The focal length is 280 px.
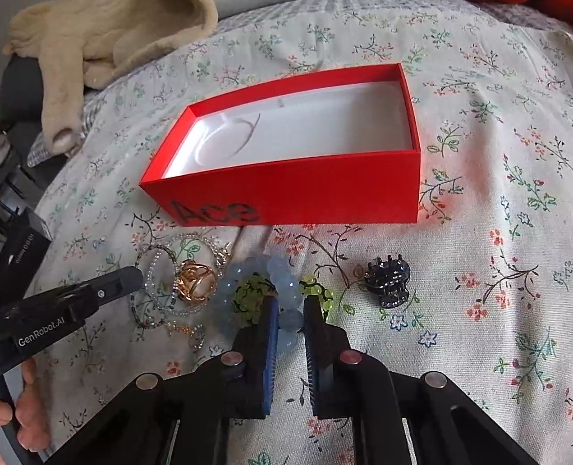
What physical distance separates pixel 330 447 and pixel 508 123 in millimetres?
263

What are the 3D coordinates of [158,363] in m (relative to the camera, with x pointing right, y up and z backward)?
(-0.085, -0.087, -0.155)

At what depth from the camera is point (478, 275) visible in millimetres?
122

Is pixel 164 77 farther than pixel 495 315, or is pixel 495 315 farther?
pixel 164 77

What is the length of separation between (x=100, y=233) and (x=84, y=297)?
131mm

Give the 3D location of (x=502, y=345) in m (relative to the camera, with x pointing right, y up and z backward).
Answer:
(0.108, -0.057, -0.099)

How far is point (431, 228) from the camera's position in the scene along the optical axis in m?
0.144

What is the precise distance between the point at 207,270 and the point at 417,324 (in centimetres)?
13.8

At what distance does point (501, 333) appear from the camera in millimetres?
103

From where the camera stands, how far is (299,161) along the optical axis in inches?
5.04

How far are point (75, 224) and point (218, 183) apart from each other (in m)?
0.258

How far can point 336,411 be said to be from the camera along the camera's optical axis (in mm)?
62

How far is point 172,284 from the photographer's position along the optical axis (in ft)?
0.618

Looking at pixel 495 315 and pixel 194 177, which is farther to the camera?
pixel 194 177

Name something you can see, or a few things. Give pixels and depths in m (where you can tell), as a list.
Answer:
- box (300, 195): 0.152 m
- beige garment (120, 20)
- blue bracelet (275, 268)

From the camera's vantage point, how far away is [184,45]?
1.337 feet

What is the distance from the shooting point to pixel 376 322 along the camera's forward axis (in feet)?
0.426

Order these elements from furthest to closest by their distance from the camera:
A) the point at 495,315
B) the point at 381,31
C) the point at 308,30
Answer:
the point at 308,30
the point at 381,31
the point at 495,315
